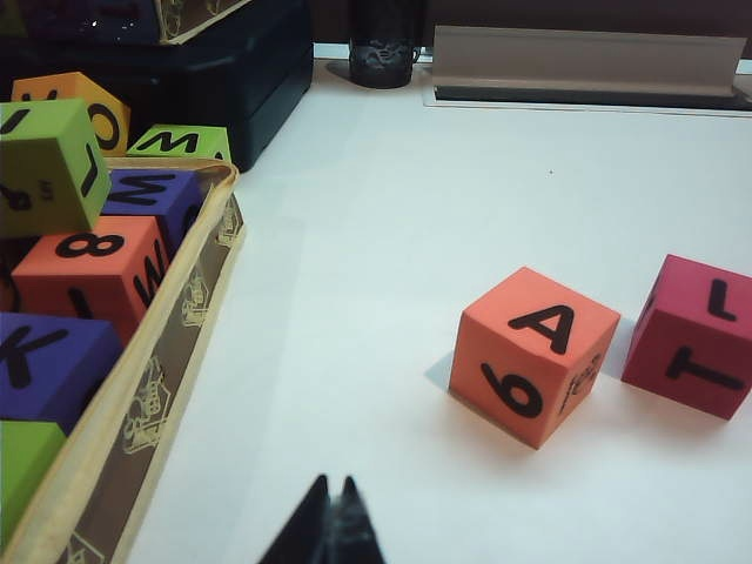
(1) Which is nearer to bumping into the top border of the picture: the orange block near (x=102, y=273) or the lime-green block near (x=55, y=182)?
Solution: the lime-green block
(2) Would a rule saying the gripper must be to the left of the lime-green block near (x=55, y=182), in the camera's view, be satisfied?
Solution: no
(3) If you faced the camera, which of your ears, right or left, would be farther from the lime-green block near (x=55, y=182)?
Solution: left
